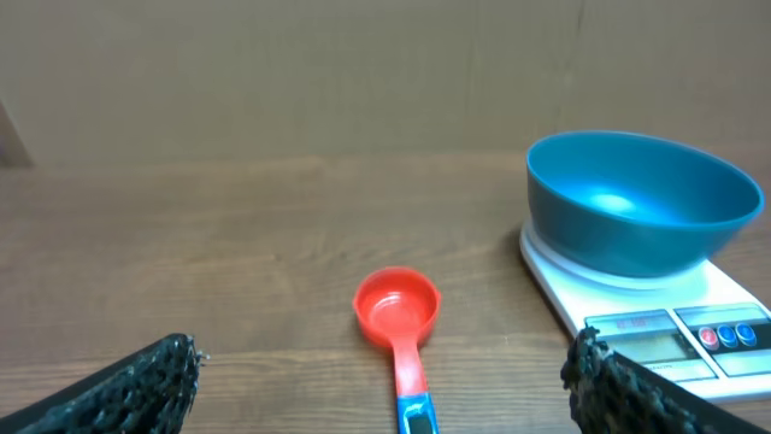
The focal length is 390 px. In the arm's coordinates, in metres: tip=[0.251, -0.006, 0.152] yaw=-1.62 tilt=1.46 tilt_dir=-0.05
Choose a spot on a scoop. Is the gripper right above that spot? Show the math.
Scoop: pixel (398, 299)
Where the gripper would land: below the image
Error right in the image ≈ 0.010 m
Error up in the image ≈ 0.177 m
Image right, in the arm's axes = (cos(yaw), sin(yaw)) = (cos(-1.62), sin(-1.62)) = (-0.049, -0.999)
Image up, in the arm's axes = (-sin(yaw), cos(yaw)) = (0.999, -0.049)
Move = error right × image right + error up × image up = 0.010 × (-0.049, -0.999) + 0.177 × (0.999, -0.049) = (0.176, -0.019) m
Target = tip + move = (0.251, -0.006) + (0.176, -0.019) = (0.427, -0.025) m
Length of the move = √(0.176² + (-0.019)²) = 0.177 m
Lined up (within 0.02 m)? 0.177 ≥ 0.02, so no
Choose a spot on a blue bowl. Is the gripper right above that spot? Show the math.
Blue bowl: pixel (643, 204)
Where the gripper would land: below the image
Error right in the image ≈ 0.252 m
Error up in the image ≈ 0.266 m
Image right, in the arm's axes = (cos(yaw), sin(yaw)) = (cos(-1.62), sin(-1.62)) = (-0.049, -0.999)
Image up, in the arm's axes = (-sin(yaw), cos(yaw)) = (0.999, -0.049)
Move = error right × image right + error up × image up = 0.252 × (-0.049, -0.999) + 0.266 × (0.999, -0.049) = (0.253, -0.265) m
Target = tip + move = (0.251, -0.006) + (0.253, -0.265) = (0.504, -0.271) m
Length of the move = √(0.253² + (-0.265)²) = 0.366 m
Lined up (within 0.02 m)? 0.366 ≥ 0.02, so no
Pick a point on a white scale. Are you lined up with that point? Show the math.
White scale: pixel (683, 321)
Where the gripper would land: below the image
Error right in the image ≈ 0.221 m
Error up in the image ≈ 0.139 m
Image right, in the arm's axes = (cos(yaw), sin(yaw)) = (cos(-1.62), sin(-1.62)) = (-0.049, -0.999)
Image up, in the arm's axes = (-sin(yaw), cos(yaw)) = (0.999, -0.049)
Move = error right × image right + error up × image up = 0.221 × (-0.049, -0.999) + 0.139 × (0.999, -0.049) = (0.128, -0.228) m
Target = tip + move = (0.251, -0.006) + (0.128, -0.228) = (0.379, -0.234) m
Length of the move = √(0.128² + (-0.228)²) = 0.261 m
Lined up (within 0.02 m)? 0.261 ≥ 0.02, so no
